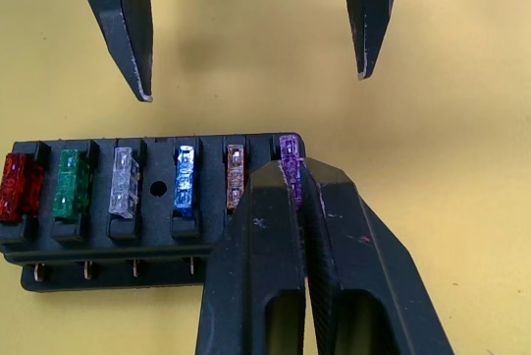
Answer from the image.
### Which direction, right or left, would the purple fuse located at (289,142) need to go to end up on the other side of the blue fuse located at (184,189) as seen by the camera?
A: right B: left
B

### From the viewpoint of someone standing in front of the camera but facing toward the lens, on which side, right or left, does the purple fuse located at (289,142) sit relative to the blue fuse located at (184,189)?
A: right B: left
B

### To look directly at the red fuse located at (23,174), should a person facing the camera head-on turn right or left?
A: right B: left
A

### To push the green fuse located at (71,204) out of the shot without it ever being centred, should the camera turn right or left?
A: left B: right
B

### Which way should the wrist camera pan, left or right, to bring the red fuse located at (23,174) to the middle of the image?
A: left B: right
A

